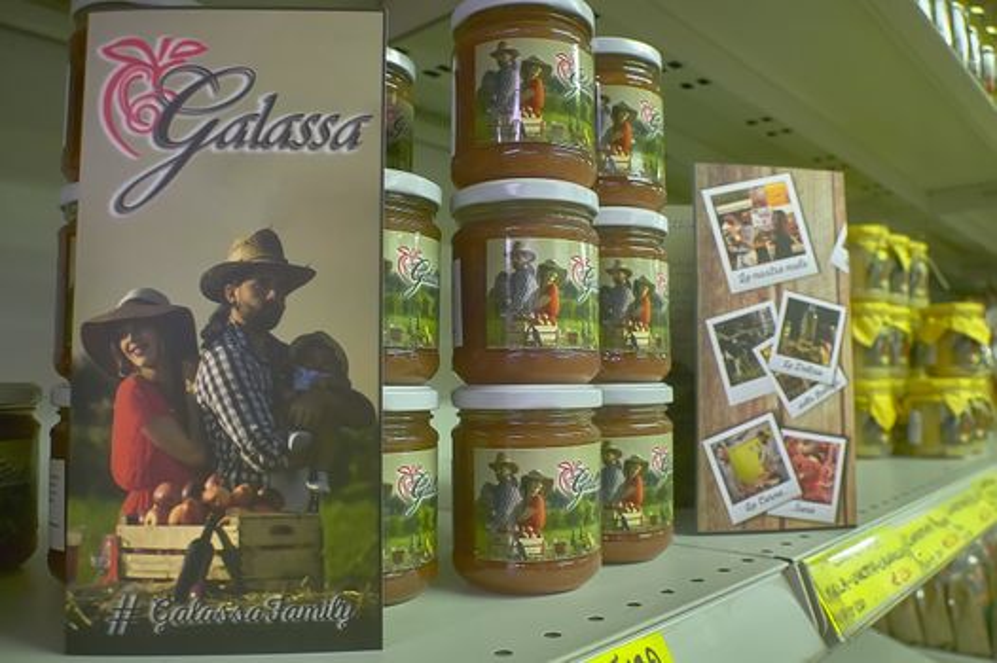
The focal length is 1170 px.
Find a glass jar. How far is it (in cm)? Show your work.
Pixel: (408, 491)
Endpoints: (408, 599), (410, 387)
Size in pixels = √((410 - 408)² + (599 - 387)²) = 212 px
Actual size ≈ 10.4 cm
Distance from the camera = focal length · actual size / size in pixels = 1170 · 10.4 / 212 = 57.4 cm
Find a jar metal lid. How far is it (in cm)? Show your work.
Pixel: (527, 396)
Endpoints: (453, 396), (601, 396)
Size in pixels = 601 - 453 = 148 px
Actual size ≈ 7.3 cm
Distance from the camera = focal length · actual size / size in pixels = 1170 · 7.3 / 148 = 57.7 cm
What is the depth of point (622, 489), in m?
0.644
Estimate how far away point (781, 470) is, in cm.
74.2
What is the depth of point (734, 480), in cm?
73.2
